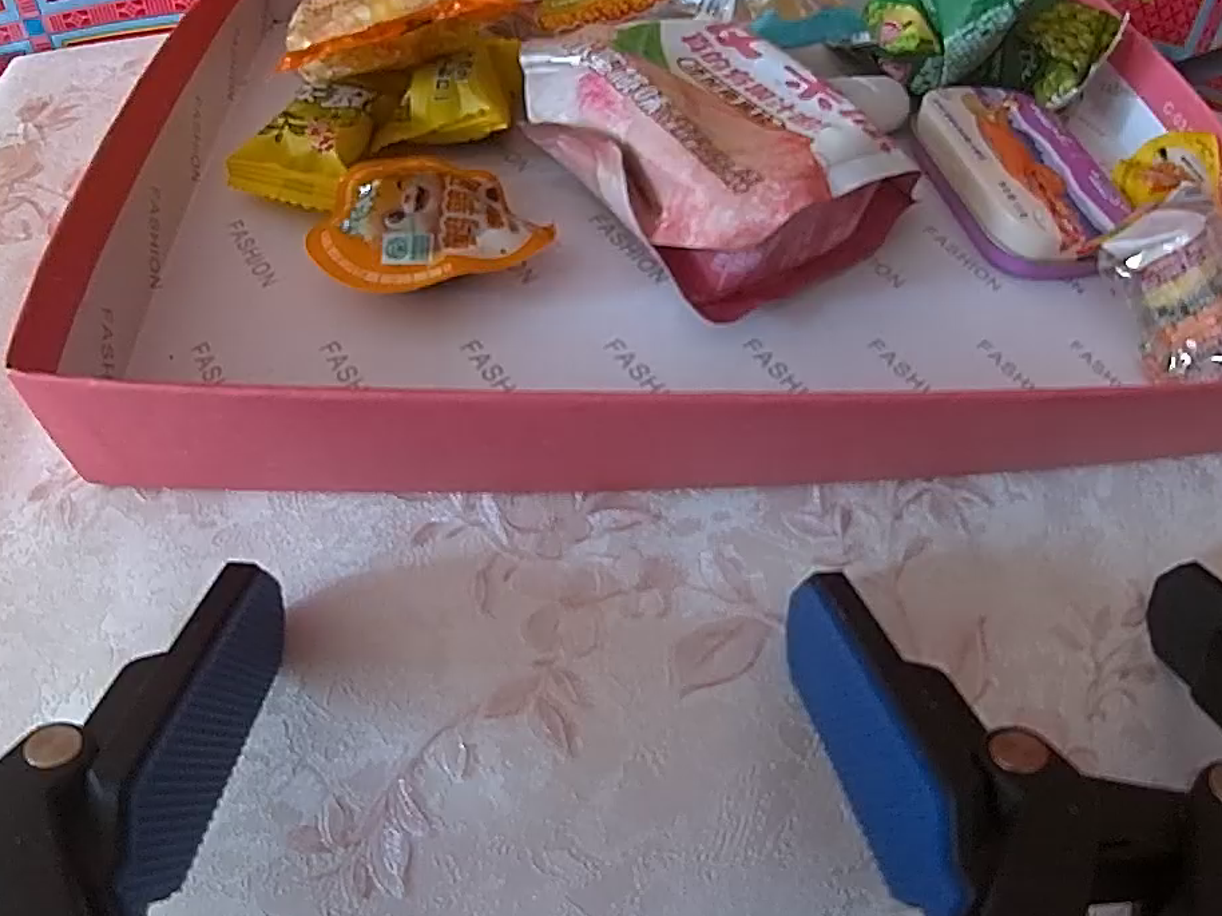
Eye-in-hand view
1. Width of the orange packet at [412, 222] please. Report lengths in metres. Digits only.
0.039
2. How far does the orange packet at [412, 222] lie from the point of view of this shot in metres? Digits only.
0.147
